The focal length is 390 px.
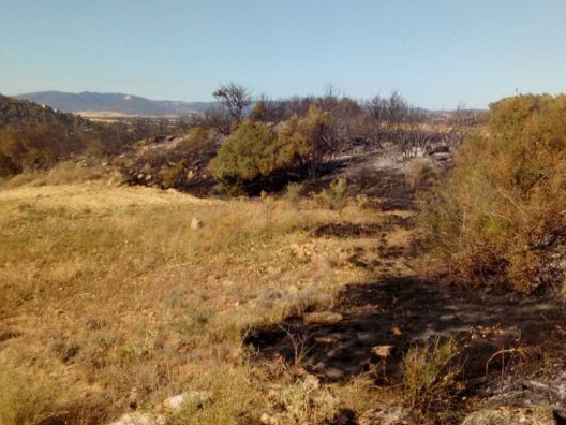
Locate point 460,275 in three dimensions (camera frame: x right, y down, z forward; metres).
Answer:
(3.30, 1.16, 6.86)

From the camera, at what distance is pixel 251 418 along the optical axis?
357cm

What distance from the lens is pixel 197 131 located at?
1088 inches

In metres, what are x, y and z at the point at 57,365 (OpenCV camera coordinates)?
(-2.69, 1.87, 5.05)

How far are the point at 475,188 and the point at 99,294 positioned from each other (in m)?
7.69

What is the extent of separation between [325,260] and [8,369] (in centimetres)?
562

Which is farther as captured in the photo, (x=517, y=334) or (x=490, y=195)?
(x=490, y=195)

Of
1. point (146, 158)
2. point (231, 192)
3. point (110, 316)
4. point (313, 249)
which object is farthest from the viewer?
point (146, 158)

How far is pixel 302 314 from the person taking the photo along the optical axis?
6.23 meters

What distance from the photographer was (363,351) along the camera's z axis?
493 cm

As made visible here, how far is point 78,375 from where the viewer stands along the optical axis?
4.81 metres

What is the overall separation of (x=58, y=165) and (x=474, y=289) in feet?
79.0

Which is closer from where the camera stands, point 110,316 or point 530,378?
point 530,378

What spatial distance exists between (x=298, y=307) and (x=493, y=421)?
376cm

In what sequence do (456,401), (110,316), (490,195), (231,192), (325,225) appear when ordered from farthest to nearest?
(231,192) → (325,225) → (490,195) → (110,316) → (456,401)

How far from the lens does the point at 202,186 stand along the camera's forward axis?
64.2ft

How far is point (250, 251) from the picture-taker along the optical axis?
960cm

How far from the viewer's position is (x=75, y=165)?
24185 mm

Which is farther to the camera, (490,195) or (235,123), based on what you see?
(235,123)

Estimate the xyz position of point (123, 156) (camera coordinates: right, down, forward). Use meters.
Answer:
(-10.02, -3.53, 27.19)

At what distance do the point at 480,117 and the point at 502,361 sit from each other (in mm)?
30457

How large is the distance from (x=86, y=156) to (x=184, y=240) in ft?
67.4

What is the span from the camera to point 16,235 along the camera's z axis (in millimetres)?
10695
